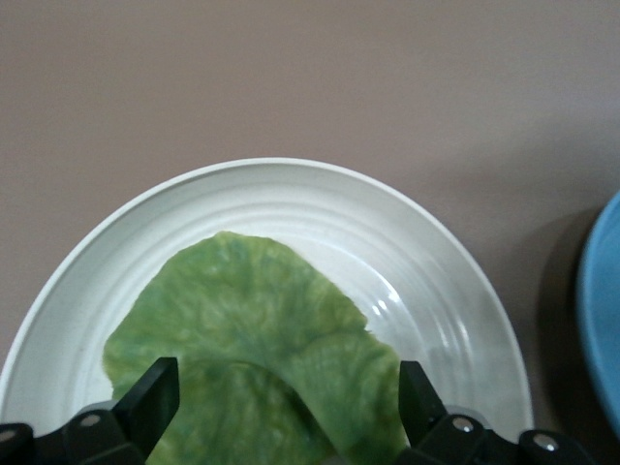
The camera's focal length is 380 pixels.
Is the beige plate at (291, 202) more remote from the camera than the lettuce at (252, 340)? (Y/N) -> Y.
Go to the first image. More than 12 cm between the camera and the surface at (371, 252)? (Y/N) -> Y.
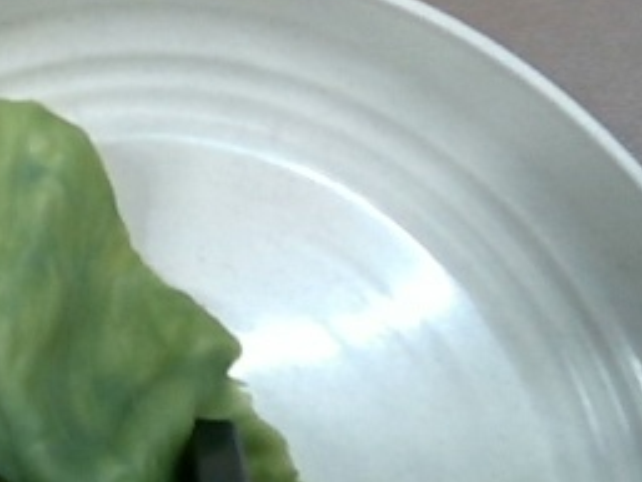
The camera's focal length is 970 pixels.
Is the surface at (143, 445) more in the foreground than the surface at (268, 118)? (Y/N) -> Y.
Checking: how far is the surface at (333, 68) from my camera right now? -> Roughly 18.3 cm.
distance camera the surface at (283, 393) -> Roughly 17.6 cm.
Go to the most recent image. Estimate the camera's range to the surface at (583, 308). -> Roughly 18.3 cm.
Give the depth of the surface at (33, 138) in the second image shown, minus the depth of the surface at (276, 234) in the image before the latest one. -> -4.1 cm.
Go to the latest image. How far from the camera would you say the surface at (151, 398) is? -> Roughly 14.4 cm.
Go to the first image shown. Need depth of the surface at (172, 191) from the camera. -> Roughly 17.4 cm.
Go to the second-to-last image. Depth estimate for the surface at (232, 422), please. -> Roughly 14.6 cm.
